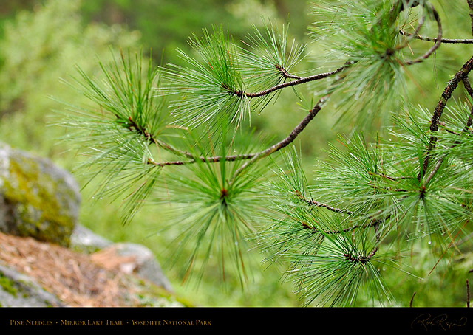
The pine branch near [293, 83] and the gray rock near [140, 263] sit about 1657 millimeters from each other.
